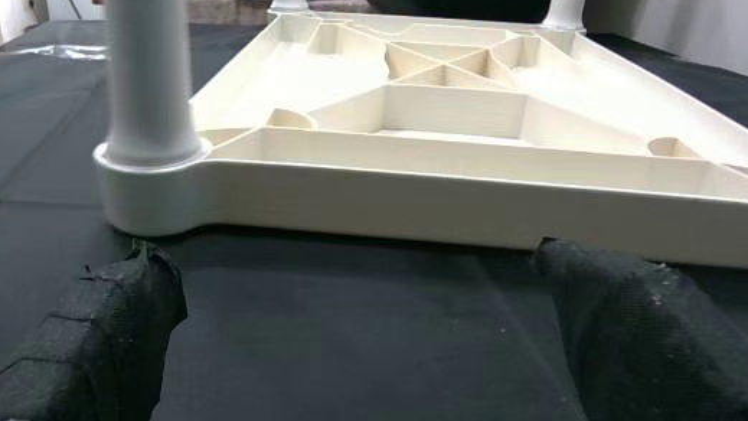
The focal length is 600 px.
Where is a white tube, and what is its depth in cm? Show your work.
Position in the image: (153, 134)
Endpoints: (107, 13), (184, 9)
Span in pixels = sqrt((184 - 107)**2 + (13 - 9)**2) = 77 px
Real span ~ 3.1 cm
Depth = focal length * real span / span in pixels = 600 * 3.1 / 77 = 24.2 cm
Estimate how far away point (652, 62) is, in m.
0.695
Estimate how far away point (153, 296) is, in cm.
9.2
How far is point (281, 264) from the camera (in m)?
0.260
